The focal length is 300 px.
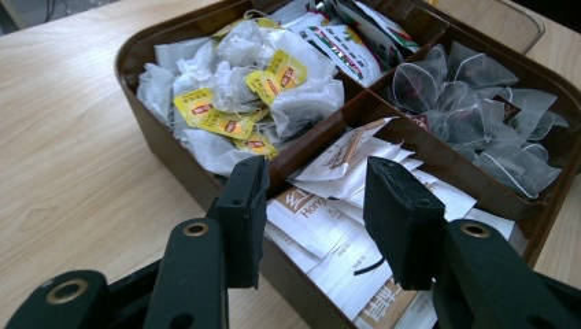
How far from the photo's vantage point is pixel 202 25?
8.78 inches

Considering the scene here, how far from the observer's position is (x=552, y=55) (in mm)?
362

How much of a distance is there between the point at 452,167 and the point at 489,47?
12.8cm

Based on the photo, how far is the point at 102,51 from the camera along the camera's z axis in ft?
0.888

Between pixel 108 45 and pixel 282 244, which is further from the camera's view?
pixel 108 45

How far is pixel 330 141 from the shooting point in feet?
0.701

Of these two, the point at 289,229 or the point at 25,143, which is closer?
the point at 289,229

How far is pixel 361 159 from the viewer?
193mm

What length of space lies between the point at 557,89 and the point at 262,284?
0.848 ft

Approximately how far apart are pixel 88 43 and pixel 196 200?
200 mm

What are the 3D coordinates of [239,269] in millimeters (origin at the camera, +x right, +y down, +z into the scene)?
(-13, 27, 76)

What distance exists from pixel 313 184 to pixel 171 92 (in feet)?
0.380

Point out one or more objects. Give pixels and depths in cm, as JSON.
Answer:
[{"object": "white sachets", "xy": [343, 226], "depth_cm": 17.7}]

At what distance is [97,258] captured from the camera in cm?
17.5

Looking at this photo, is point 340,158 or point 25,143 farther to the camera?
point 25,143

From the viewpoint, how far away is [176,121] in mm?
194

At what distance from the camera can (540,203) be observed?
164mm

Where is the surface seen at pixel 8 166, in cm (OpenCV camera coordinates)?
(-19.1, 0.1, 20.0)
